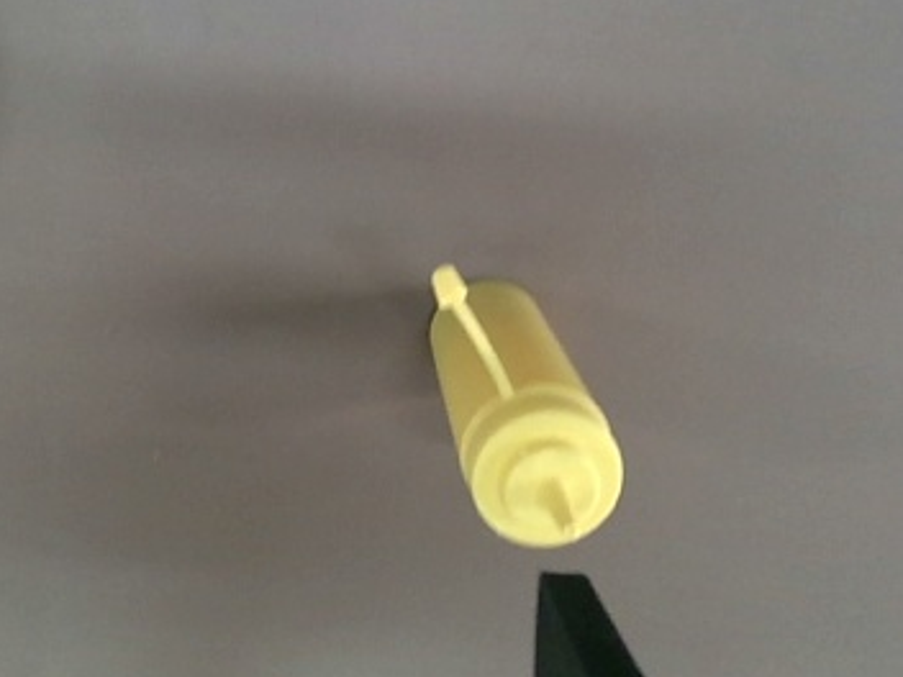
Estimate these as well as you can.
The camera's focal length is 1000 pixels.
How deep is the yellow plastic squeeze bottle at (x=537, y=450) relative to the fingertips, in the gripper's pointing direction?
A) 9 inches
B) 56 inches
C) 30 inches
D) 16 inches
A
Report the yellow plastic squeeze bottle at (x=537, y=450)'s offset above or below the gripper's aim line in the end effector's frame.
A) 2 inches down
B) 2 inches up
A
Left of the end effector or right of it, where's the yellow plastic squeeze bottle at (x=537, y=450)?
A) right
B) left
A
